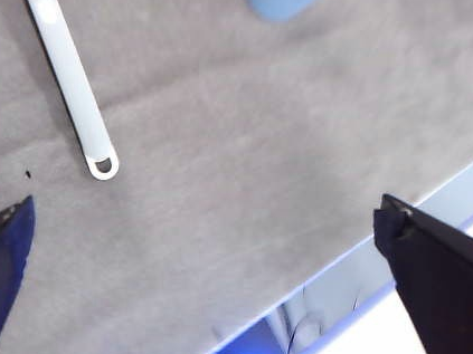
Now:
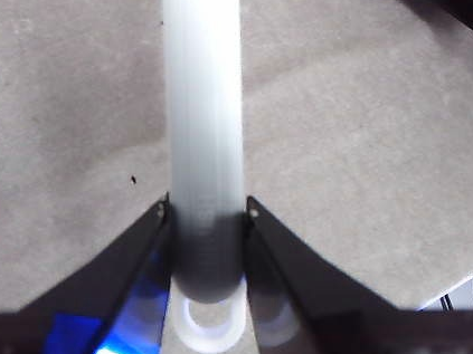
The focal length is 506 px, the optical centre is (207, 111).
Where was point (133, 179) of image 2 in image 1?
[28, 173]
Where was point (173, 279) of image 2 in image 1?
moved
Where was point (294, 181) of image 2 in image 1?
[187, 179]
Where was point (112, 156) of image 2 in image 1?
[5, 149]
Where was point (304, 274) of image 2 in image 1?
on the gripper
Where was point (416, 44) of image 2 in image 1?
[289, 64]
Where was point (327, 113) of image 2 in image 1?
[216, 118]
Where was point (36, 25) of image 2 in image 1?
out of view
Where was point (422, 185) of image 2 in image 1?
[294, 186]
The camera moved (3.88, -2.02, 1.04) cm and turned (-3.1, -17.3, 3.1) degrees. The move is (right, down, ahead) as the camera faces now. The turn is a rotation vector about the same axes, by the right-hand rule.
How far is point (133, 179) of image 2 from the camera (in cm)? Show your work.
Match in image 1: (28, 173)
Lens distortion: small
Without the rotation = (28, 173) rotated by (3.1, 17.3, -3.1) degrees = (191, 148)
Parallax in x = 191 − 133 = 58 px
Pixels from centre = 191 − 207 = -16 px
Depth = (focal length × move right − pixels from centre × move ahead) / parallax = (506 × 3.88 − (-16) × 1.04) / 58 = (1963.28 − (-16.64)) / 58 = 1979.92 / 58 = 34.1 cm
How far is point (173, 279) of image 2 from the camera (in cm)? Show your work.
Match in image 1: it moved, so can't triangulate
Estimated depth ≈ 12.3 cm
